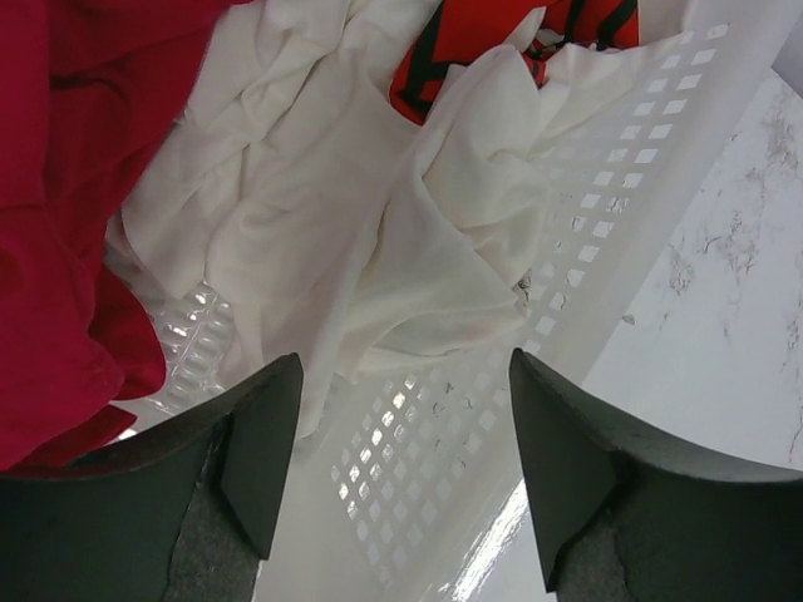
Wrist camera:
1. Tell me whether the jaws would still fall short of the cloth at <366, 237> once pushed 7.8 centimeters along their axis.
no
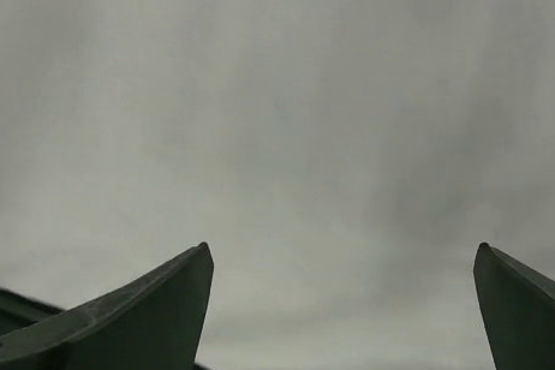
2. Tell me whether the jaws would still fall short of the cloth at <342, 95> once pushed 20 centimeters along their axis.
no
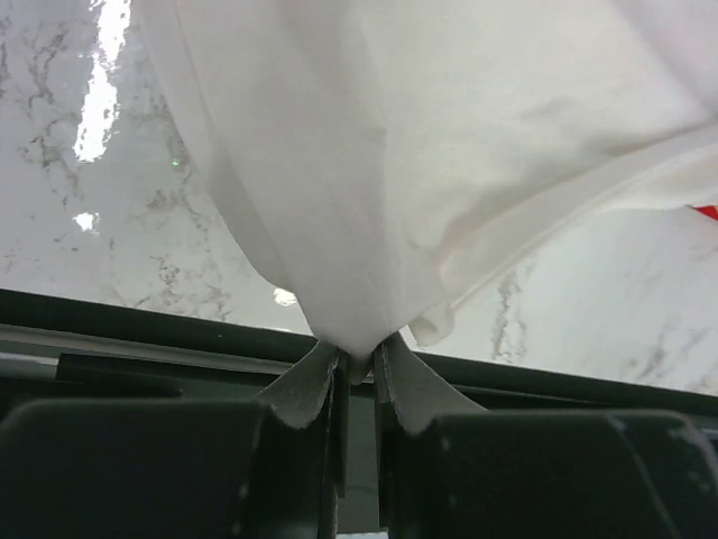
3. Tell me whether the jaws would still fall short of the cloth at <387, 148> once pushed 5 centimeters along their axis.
yes
